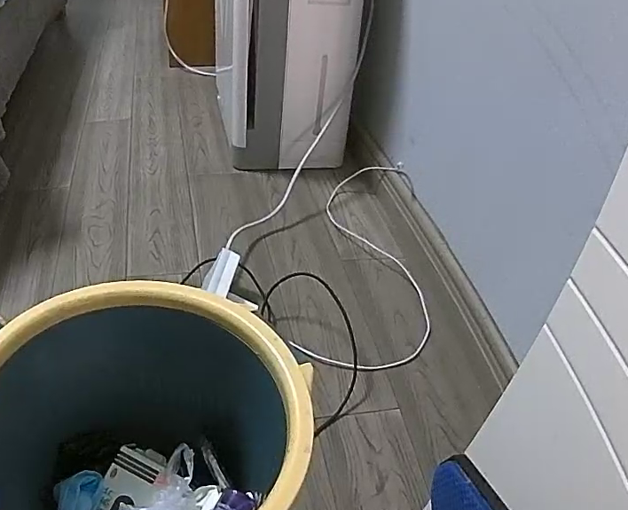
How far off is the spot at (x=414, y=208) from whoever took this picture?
Around 95.5 cm.
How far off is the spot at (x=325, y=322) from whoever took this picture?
Around 80.6 cm.
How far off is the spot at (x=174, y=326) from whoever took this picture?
Around 44.2 cm.
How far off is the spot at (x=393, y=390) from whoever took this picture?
Around 72.2 cm.
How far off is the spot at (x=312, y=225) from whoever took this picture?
Around 98.9 cm.
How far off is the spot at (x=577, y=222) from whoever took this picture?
Around 56.6 cm.
